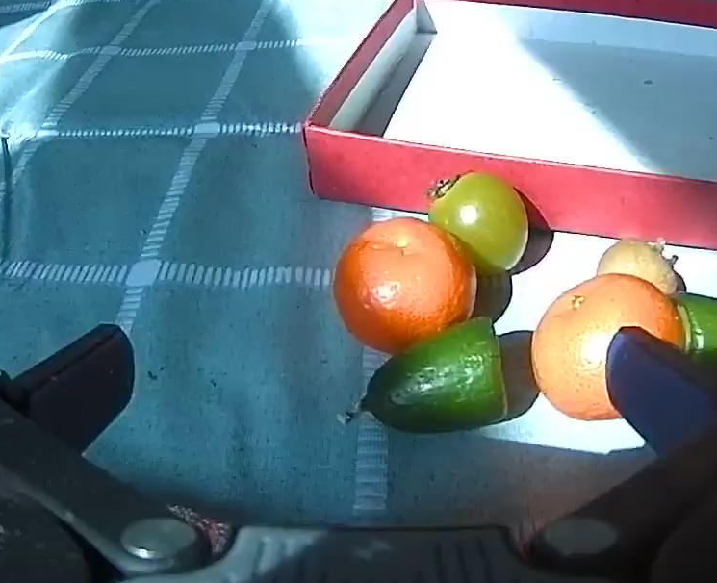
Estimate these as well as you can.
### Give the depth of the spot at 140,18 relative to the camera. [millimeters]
Roughly 463 millimeters from the viewpoint.

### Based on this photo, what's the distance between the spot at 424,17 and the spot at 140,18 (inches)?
Looks like 8.1 inches.

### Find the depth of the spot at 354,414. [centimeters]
It's roughly 21.2 centimeters from the lens.

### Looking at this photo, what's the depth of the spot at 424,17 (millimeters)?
Maybe 403 millimeters.

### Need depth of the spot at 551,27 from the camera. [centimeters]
The depth is 38.4 centimeters.

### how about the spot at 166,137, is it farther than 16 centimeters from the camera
yep

